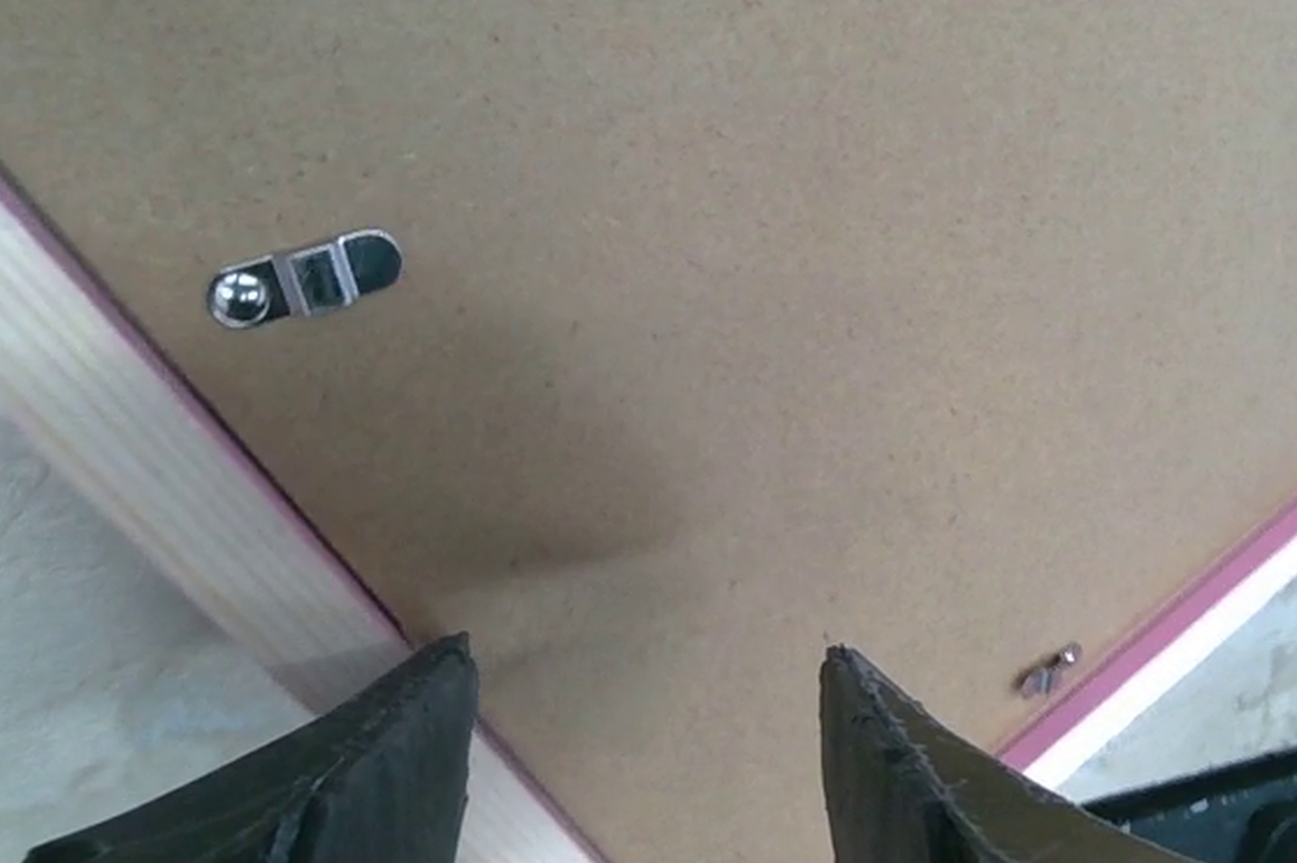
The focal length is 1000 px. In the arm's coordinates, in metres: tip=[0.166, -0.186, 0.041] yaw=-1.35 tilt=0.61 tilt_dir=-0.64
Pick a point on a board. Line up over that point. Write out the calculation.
Board: at (947, 247)
Spot straight below the gripper: (587, 592)
Offset right in the image ≈ 0.068 m
Offset up in the image ≈ 0.051 m
Image right, in the arm's axes = (cos(yaw), sin(yaw)) = (cos(-1.35), sin(-1.35)) = (0.219, -0.976)
Image up, in the arm's axes = (-sin(yaw), cos(yaw)) = (0.976, 0.219)
Move = offset right × image right + offset up × image up = 0.068 × (0.219, -0.976) + 0.051 × (0.976, 0.219) = (0.065, -0.055) m
Goal = tip + move = (0.166, -0.186) + (0.065, -0.055) = (0.231, -0.241) m
Distance to move = √(0.065² + (-0.055)²) = 0.085 m
Lined up before the move (within 0.02 m)? 0.085 ≥ 0.02, so no
